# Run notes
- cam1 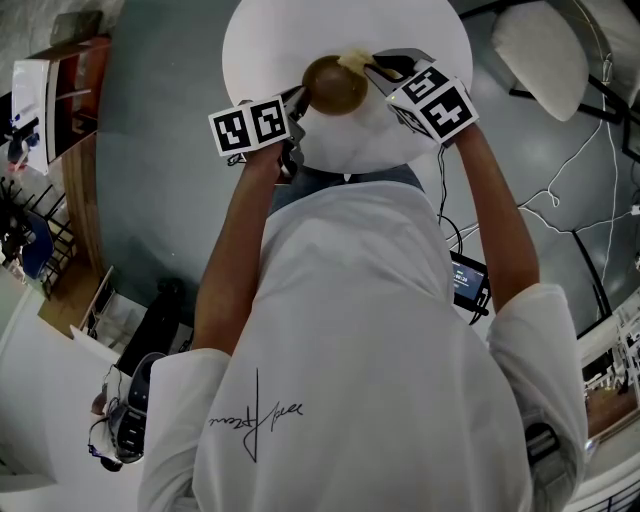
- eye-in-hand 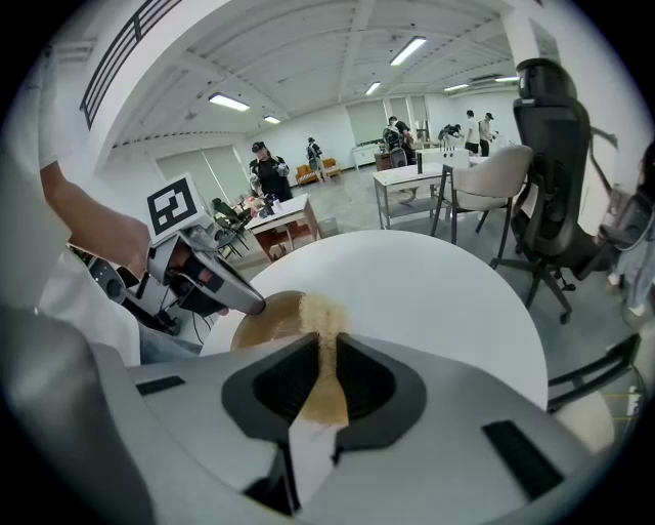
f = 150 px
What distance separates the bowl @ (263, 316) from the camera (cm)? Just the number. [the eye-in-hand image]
18.9
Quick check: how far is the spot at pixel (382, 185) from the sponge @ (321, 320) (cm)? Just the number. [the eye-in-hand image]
137.7
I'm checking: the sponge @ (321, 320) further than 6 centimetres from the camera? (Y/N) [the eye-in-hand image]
Y.
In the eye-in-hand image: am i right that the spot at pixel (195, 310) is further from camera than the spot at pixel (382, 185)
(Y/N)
N.
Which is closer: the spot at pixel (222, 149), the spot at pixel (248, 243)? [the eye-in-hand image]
spot at pixel (248, 243)
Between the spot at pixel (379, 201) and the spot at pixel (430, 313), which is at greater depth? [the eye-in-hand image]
spot at pixel (379, 201)
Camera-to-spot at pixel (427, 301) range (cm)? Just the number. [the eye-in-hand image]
17.5
